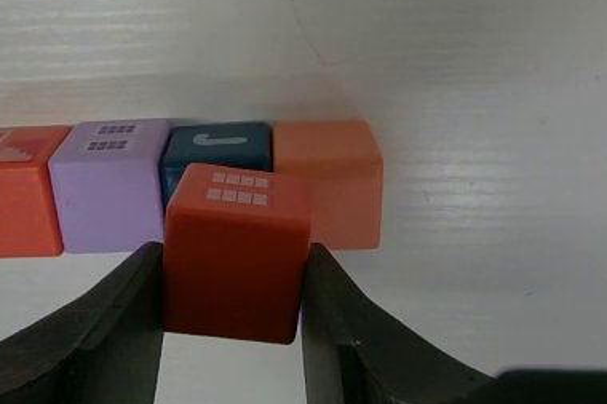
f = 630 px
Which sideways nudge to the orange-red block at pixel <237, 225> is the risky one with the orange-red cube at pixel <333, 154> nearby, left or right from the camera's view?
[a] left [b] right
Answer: b
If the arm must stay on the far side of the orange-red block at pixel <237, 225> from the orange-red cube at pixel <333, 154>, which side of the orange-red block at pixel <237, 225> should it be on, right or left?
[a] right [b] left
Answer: b
